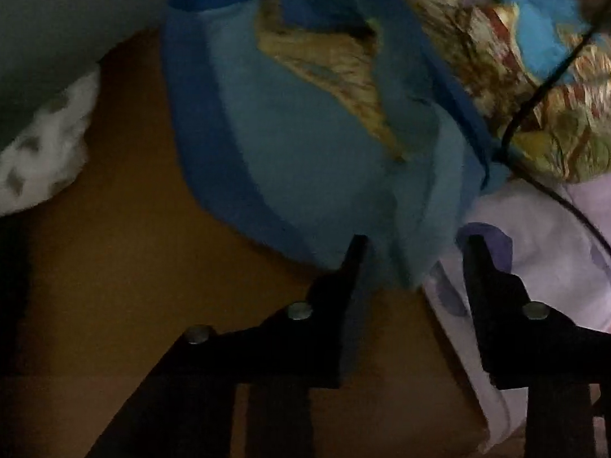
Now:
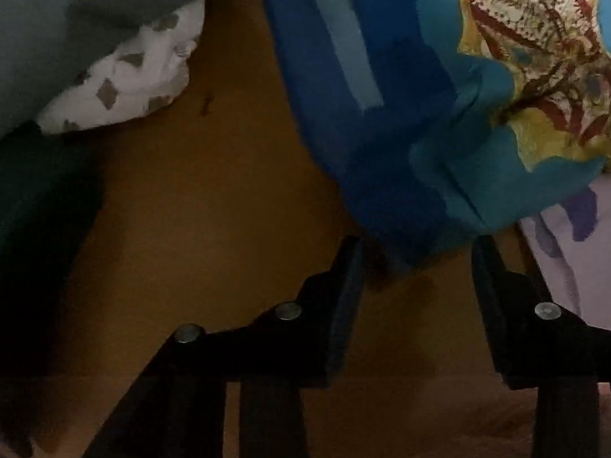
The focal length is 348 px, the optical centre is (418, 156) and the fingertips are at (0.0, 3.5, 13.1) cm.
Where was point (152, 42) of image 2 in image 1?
[46, 125]
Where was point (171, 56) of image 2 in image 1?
[65, 138]
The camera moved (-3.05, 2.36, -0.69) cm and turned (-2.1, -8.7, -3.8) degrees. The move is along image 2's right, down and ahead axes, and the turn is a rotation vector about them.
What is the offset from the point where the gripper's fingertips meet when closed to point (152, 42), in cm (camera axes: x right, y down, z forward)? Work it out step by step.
Same point in image 1: (46, 125)
Lens distortion: too large to triangulate
Depth by eye: about 11.6 cm
Right of the camera: about -12.0 cm
Down from the camera: about -5.1 cm
Offset = (right, down, depth) - fingertips = (-12.0, -5.1, 11.6) - (0.0, 3.5, 13.1) = (-12.0, -8.6, -1.5) cm
Would the fingertips close on that exact spot? no
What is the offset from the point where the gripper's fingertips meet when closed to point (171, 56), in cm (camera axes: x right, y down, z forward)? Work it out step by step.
Same point in image 1: (65, 138)
Lens distortion: too large to triangulate
Depth by eye: about 12.6 cm
Right of the camera: about -11.4 cm
Down from the camera: about -4.6 cm
Offset = (right, down, depth) - fingertips = (-11.4, -4.6, 12.6) - (0.0, 3.5, 13.1) = (-11.4, -8.1, -0.5) cm
Would the fingertips close on that exact spot? no
